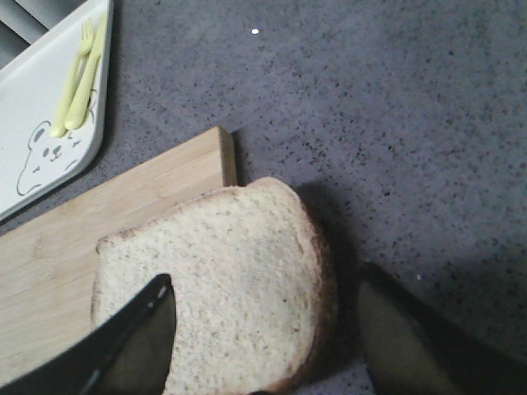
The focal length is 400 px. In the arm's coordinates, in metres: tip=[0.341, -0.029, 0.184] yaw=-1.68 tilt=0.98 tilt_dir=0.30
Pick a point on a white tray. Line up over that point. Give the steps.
White tray: at (37, 160)
Spot straight below the gripper: (367, 338)
Gap right in the image ≈ -0.306 m
Gap up in the image ≈ 0.194 m
Image right, in the arm's axes = (cos(yaw), sin(yaw)) = (cos(-1.68), sin(-1.68)) = (-0.109, -0.994)
Image up, in the arm's axes = (-sin(yaw), cos(yaw)) = (0.994, -0.109)
Move = gap right × image right + gap up × image up = -0.306 × (-0.109, -0.994) + 0.194 × (0.994, -0.109) = (0.226, 0.283) m
Target = tip + move = (0.341, -0.029) + (0.226, 0.283) = (0.567, 0.254) m
Distance to move = √(0.226² + 0.283²) = 0.362 m
Already lined up (within 0.02 m)? 0.362 ≥ 0.02, so no
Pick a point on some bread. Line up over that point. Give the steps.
Bread: at (242, 251)
Spot straight below the gripper: (367, 338)
Gap right in the image ≈ -0.043 m
Gap up in the image ≈ 0.038 m
Image right, in the arm's axes = (cos(yaw), sin(yaw)) = (cos(-1.68), sin(-1.68)) = (-0.109, -0.994)
Image up, in the arm's axes = (-sin(yaw), cos(yaw)) = (0.994, -0.109)
Move = gap right × image right + gap up × image up = -0.043 × (-0.109, -0.994) + 0.038 × (0.994, -0.109) = (0.042, 0.039) m
Target = tip + move = (0.341, -0.029) + (0.042, 0.039) = (0.383, 0.010) m
Distance to move = √(0.042² + 0.039²) = 0.057 m
Already lined up (within 0.02 m)? 0.057 ≥ 0.02, so no
